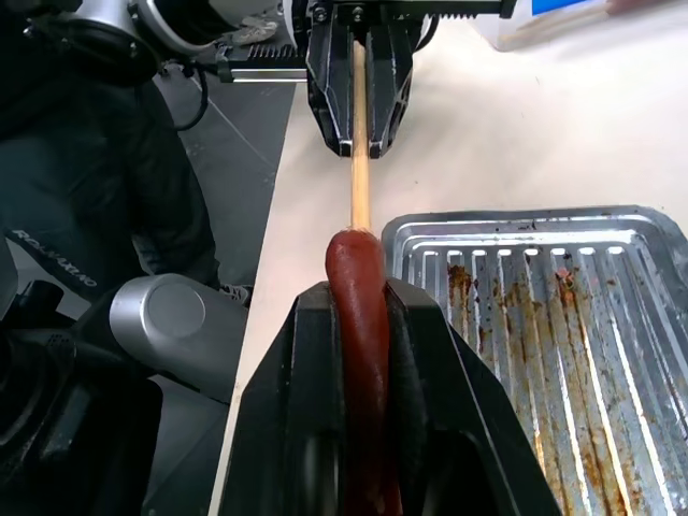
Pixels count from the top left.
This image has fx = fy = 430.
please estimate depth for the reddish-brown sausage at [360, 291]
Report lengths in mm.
The range from the camera to the reddish-brown sausage at [360, 291] is 79mm.
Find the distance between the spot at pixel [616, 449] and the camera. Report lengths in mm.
From where the picture was taken, the spot at pixel [616, 449] is about 158mm away.
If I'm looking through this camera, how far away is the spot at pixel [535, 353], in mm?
The camera is separated from the spot at pixel [535, 353] by 188mm.
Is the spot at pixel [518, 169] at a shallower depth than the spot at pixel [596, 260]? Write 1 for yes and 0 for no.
0
